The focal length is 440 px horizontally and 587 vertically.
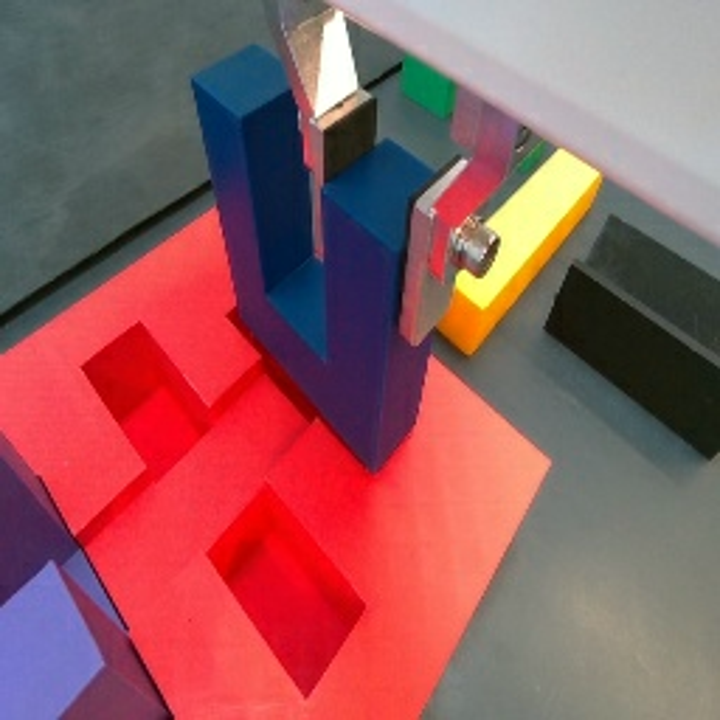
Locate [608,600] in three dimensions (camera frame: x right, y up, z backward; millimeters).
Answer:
(137, -95, -232)

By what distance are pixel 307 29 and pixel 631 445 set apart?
27.2 centimetres

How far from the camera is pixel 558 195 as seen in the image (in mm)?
344

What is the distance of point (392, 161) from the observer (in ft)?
0.466

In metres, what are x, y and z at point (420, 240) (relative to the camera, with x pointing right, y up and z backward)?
(0.018, 0.024, -0.115)

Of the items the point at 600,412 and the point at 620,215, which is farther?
the point at 620,215

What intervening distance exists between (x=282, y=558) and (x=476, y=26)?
202 mm

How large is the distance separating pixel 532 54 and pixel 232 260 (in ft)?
0.576

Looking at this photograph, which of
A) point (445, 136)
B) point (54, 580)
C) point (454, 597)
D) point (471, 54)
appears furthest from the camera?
point (445, 136)

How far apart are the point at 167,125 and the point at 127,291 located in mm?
161

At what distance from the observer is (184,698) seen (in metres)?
0.155

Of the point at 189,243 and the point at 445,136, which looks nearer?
the point at 189,243

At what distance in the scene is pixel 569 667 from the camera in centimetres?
21.5

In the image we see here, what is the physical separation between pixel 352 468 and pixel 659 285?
0.878 ft

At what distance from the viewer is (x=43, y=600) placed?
0.117 metres

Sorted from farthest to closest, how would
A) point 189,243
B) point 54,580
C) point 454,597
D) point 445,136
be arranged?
1. point 445,136
2. point 189,243
3. point 454,597
4. point 54,580

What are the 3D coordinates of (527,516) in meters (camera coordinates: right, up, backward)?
(0.102, -0.066, -0.253)

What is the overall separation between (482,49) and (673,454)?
290 mm

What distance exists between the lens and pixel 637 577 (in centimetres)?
23.9

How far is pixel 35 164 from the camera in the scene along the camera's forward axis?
0.306 m

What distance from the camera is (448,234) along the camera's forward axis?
0.360ft

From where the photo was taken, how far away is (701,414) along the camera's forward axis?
0.268 metres

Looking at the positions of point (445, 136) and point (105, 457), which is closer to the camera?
point (105, 457)
